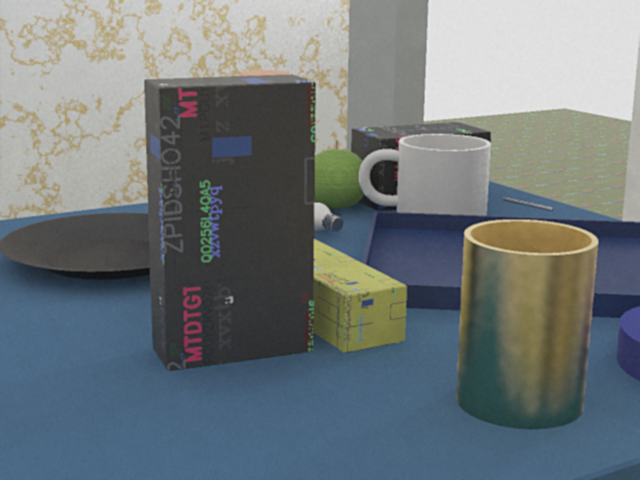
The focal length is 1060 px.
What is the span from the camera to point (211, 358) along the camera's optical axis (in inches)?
25.54

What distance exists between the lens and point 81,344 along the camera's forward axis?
0.682 m

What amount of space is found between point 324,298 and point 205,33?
26.84 inches

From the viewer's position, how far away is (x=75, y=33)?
1.204 meters

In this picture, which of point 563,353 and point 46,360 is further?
point 46,360

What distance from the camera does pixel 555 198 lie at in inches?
179.21

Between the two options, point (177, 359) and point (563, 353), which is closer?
point (563, 353)

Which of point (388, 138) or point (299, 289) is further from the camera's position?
point (388, 138)

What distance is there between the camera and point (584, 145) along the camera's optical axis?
5766 millimetres

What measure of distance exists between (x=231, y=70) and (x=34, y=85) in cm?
24.8

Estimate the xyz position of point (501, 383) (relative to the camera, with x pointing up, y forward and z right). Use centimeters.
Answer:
(-7.7, 56.8, 9.7)

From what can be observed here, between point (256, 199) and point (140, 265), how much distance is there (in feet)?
0.761

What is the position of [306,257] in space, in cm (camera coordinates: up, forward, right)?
(-1.1, 65.5, -0.8)

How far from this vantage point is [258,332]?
2.152ft

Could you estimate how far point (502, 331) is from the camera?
561mm

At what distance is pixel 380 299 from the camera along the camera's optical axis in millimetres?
676

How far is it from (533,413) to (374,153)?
17.78 inches

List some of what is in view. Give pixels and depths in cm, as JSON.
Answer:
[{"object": "bulb", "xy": [326, 219], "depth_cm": 93.2}]
